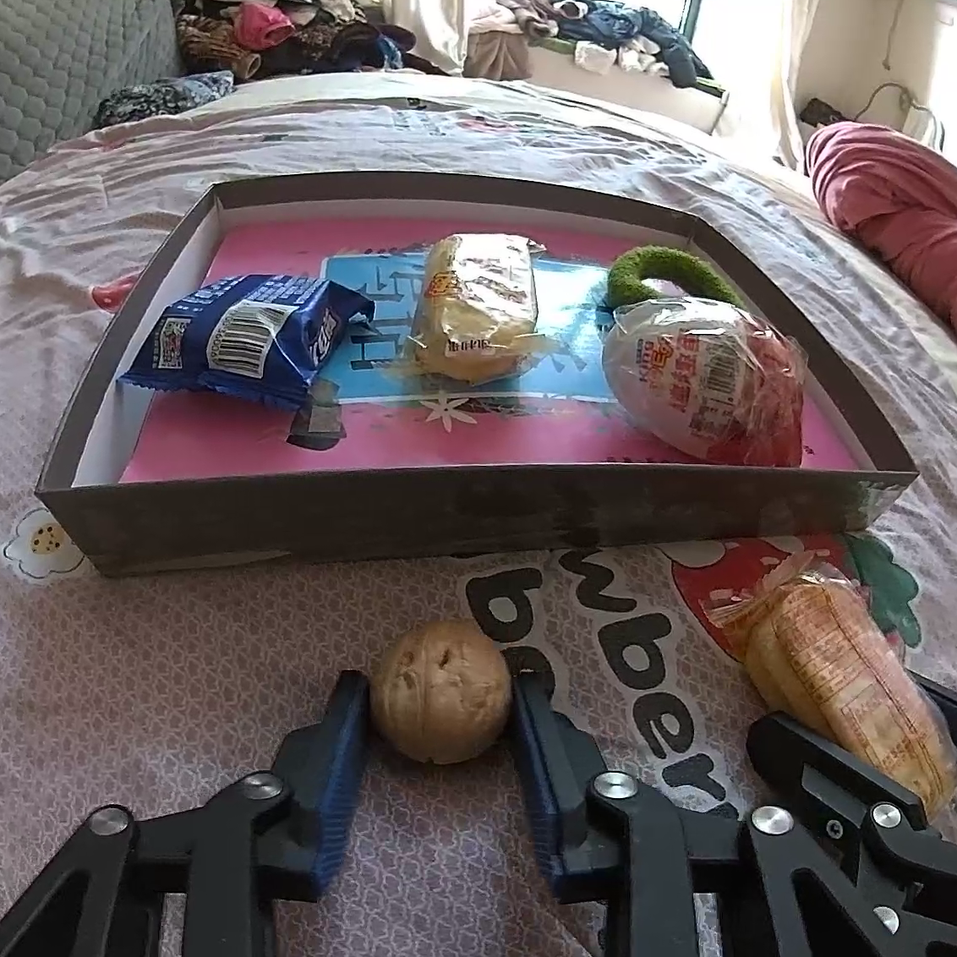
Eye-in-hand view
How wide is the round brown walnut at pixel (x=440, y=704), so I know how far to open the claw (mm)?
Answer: Approximately 31 mm.
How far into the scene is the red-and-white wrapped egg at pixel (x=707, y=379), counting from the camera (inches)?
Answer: I'd estimate 5.4 in.
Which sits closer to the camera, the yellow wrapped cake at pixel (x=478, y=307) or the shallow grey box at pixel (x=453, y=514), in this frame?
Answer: The shallow grey box is nearer.
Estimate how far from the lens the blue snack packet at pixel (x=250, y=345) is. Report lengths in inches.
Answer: The depth is 5.7 in.
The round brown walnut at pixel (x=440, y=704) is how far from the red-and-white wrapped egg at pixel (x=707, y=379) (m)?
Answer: Best guess: 0.119 m.
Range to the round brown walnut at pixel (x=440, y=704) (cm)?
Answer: Looks like 10.5 cm.
